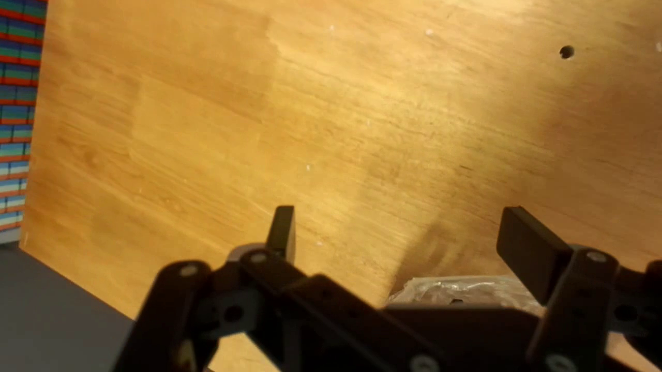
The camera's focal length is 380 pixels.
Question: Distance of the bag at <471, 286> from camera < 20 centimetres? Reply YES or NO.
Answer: NO

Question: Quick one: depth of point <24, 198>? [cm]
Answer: Approximately 51.9 centimetres.

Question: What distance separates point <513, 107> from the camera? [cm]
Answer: Its depth is about 30.3 centimetres.

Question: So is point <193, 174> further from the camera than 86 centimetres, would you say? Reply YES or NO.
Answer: NO

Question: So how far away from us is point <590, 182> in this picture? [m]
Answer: Looks like 0.292 metres.

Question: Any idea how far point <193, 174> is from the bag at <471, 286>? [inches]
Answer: Roughly 12.0 inches in a straight line.

